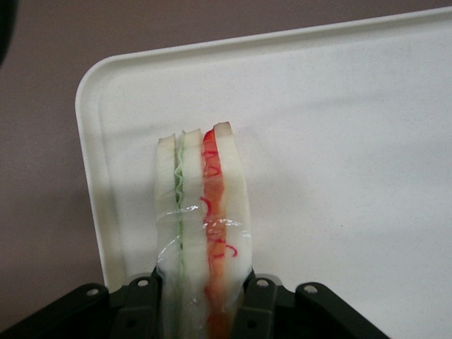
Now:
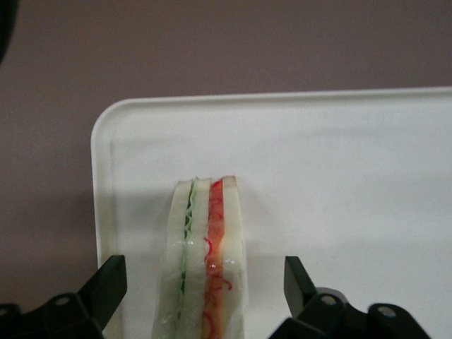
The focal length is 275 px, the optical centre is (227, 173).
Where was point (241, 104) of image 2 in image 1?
[240, 51]
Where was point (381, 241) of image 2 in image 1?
[413, 195]
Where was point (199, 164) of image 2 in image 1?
[199, 124]
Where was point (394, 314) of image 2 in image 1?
on the gripper
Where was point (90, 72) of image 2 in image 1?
[67, 32]
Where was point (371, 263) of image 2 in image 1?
[404, 220]
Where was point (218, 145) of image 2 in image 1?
[218, 101]
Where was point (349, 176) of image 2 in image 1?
[372, 123]
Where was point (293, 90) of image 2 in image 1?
[299, 28]
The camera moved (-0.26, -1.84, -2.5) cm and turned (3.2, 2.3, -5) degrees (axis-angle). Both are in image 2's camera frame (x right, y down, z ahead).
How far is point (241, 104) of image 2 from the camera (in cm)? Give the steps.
Match in image 1: (240, 51)
Lens distortion: small
Corrected for the turn = (240, 51) rotated by (-3.2, -2.3, 5) degrees = (238, 70)
Parallax in y = 70 - 104 = -34 px
Pixels from centre = 70 - 173 = -103 px
Depth = (focal length * move down - pixels from centre * move ahead) / parallax = (275 * (-1.84) - (-103) * (-2.5)) / (-34) = (-506 - 257.5) / (-34) = -763.5 / (-34) = 22.5 cm
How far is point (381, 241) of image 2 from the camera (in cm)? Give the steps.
Match in image 1: (413, 195)
Lens distortion: small
Corrected for the turn = (413, 195) rotated by (-3.2, -2.3, 5) degrees = (395, 225)
Parallax in y = 225 - 241 = -16 px
Pixels from centre = 225 - 173 = 52 px
Depth = (focal length * move down - pixels from centre * move ahead) / parallax = (275 * (-1.84) - 52 * (-2.5)) / (-16) = (-506 - (-130)) / (-16) = -376 / (-16) = 23.5 cm
